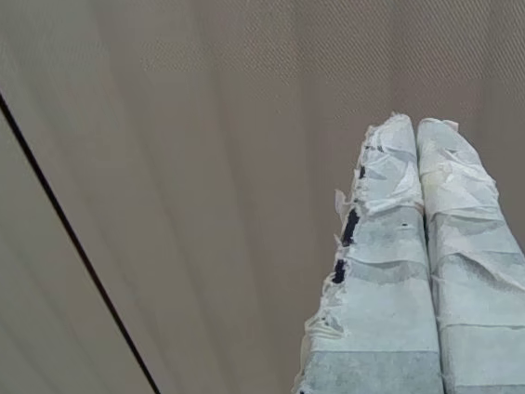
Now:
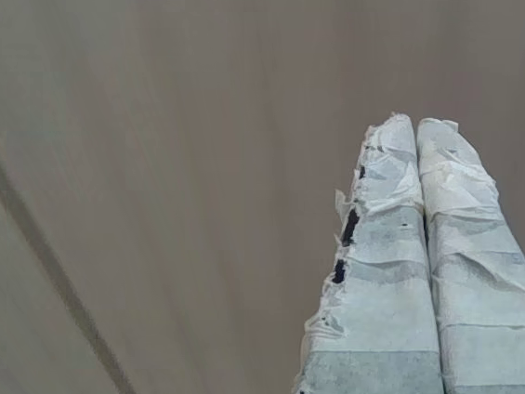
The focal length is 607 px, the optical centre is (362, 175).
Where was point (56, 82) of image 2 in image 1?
[101, 76]
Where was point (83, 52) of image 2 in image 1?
[129, 46]
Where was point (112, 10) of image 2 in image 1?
[162, 4]
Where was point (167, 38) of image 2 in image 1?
[215, 32]
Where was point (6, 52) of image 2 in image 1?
[53, 46]
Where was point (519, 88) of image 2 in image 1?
out of view
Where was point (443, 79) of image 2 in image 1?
[489, 75]
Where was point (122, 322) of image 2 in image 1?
[152, 319]
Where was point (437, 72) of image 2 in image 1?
[483, 68]
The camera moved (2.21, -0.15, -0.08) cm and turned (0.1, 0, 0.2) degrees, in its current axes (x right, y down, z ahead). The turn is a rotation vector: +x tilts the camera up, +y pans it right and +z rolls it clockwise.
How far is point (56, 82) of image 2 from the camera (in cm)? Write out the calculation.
In image 1: (101, 76)
Lens distortion: small
With the camera's turn undone = (101, 76) rotated by (-0.1, 0, -0.2) degrees = (101, 78)
Disparity in x = 101 - 56 = 45 px
Pixels from centre = 101 - 362 = -261 px
Depth = (focal length * move right - pixels from centre * move ahead) / disparity = (607 * 2.21 - (-261) * (-0.08)) / 45 = (1341.47 - 20.88) / 45 = 1320.59 / 45 = 29.3 cm
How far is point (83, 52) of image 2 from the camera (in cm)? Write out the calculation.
In image 1: (129, 46)
Lens distortion: small
With the camera's turn undone = (129, 46) rotated by (-0.1, 0, -0.2) degrees = (129, 48)
Disparity in x = 129 - 83 = 46 px
Pixels from centre = 129 - 362 = -233 px
Depth = (focal length * move right - pixels from centre * move ahead) / disparity = (607 * 2.21 - (-233) * (-0.08)) / 46 = (1341.47 - 18.64) / 46 = 1322.83 / 46 = 28.8 cm
